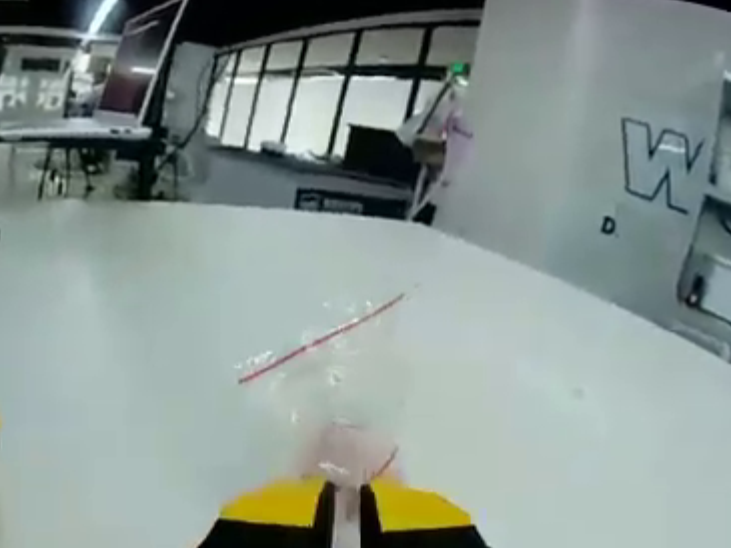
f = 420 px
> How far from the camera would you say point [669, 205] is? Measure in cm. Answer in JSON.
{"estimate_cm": 219.4}
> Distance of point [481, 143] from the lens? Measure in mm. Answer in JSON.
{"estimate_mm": 2845}
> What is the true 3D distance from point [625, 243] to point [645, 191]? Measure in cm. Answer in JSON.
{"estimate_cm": 37.9}
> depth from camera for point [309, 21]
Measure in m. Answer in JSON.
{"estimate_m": 4.562}
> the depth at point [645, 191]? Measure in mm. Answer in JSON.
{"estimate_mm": 2307}
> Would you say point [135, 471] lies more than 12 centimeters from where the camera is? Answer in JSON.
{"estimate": true}
